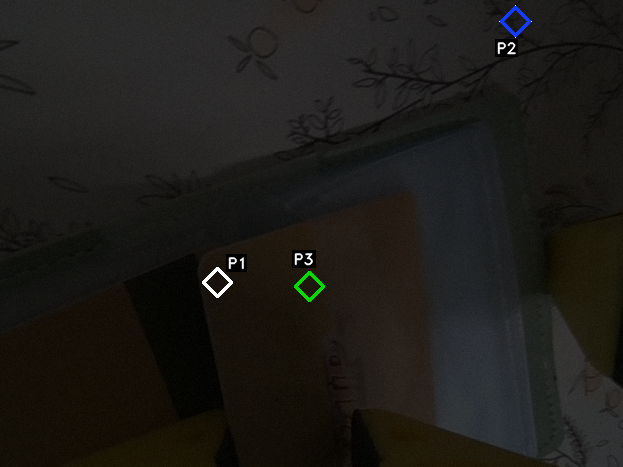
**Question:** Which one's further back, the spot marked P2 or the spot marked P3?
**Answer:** the spot marked P2

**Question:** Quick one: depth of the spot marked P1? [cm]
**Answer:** 8.1 centimetres

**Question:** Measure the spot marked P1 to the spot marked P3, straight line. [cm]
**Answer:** 1.9 centimetres

